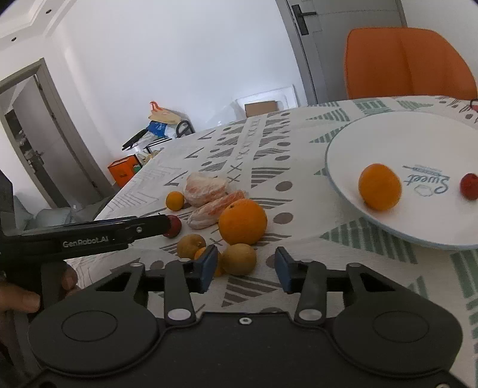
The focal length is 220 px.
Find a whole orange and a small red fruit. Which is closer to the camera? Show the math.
Whole orange: pixel (243, 221), depth ≈ 17.7 cm
Small red fruit: pixel (176, 225), depth ≈ 23.1 cm
Depths: 17.7 < 23.1
Closer to the camera: whole orange
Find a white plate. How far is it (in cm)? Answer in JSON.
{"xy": [430, 150], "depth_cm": 18.1}
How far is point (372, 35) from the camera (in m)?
0.448
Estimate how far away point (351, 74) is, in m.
0.478
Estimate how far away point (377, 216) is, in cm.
14.3
